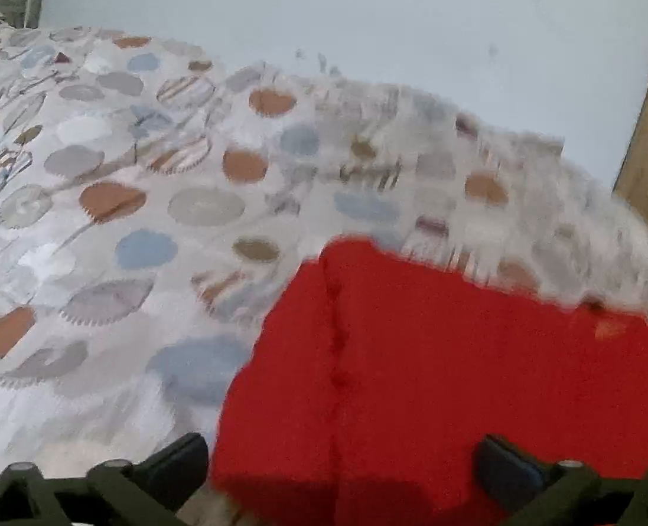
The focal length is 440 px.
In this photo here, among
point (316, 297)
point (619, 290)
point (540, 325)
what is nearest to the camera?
point (316, 297)

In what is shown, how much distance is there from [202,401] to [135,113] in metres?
0.412

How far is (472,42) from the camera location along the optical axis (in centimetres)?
127.4

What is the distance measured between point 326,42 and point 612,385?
4.489ft

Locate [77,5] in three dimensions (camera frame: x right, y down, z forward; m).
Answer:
(-0.935, -1.031, 1.271)

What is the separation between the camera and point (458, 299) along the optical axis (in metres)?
0.295

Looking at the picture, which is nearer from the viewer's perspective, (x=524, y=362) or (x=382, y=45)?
(x=524, y=362)

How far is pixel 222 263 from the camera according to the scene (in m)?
0.329

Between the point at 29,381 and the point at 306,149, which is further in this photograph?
the point at 306,149

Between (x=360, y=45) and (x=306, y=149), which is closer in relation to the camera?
(x=306, y=149)

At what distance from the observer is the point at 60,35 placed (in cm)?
60.1

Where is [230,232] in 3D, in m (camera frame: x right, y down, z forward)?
(-0.080, -0.028, 0.371)

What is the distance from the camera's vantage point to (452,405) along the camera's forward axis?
20.9 cm

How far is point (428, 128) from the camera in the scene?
23.69 inches

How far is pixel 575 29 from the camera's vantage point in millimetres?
1189

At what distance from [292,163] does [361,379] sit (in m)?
0.343

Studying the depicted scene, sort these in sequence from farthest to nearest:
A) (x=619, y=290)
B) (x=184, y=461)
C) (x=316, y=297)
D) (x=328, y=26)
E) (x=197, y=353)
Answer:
(x=328, y=26) → (x=619, y=290) → (x=316, y=297) → (x=197, y=353) → (x=184, y=461)

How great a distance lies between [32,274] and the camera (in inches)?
11.40

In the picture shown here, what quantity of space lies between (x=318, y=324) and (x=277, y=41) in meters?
1.357

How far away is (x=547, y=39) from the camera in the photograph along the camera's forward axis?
1228 mm

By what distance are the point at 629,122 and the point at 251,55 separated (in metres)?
1.374

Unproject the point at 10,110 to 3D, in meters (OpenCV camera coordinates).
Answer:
(-0.401, -0.215, 0.434)

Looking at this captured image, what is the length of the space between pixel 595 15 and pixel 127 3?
163.3 cm
